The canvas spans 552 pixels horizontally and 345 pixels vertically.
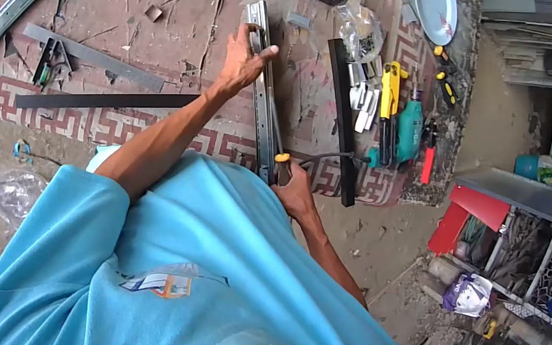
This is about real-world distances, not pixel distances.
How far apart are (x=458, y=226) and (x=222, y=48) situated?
2.265m

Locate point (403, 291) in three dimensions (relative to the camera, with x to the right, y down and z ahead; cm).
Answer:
(105.7, 97.0, 218.6)

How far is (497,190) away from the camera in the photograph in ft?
6.617

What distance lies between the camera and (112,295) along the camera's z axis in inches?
6.45

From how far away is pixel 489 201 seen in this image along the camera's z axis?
2.020m

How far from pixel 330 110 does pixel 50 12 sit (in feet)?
2.005

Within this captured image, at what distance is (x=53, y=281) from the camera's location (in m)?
0.161

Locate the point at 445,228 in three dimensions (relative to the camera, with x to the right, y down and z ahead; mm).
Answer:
(1299, 459, 2044)

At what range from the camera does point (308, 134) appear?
2.139ft

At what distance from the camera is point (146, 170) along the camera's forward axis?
0.349 m

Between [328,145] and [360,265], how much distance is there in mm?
1480

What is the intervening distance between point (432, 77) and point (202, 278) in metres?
0.797

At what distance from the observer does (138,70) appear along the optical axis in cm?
49.3

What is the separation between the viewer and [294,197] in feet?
1.758

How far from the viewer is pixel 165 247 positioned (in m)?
0.277

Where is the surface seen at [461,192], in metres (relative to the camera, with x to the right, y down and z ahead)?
(1.417, 0.201, 2.016)

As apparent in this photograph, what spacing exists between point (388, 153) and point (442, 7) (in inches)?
19.18
